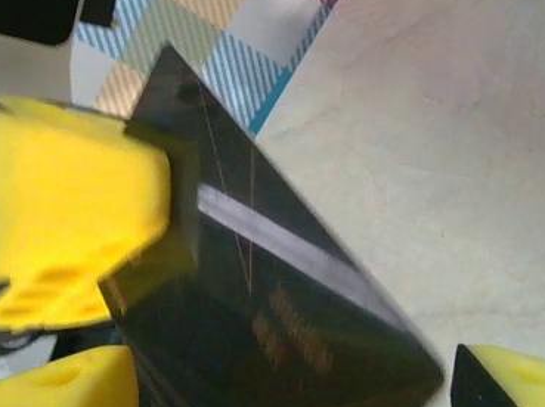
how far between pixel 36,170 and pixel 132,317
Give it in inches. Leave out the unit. 1.3
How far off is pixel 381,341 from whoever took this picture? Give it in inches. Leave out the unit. 3.0
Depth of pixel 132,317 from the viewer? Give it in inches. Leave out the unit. 4.5
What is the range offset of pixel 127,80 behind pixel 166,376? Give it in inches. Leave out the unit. 20.9
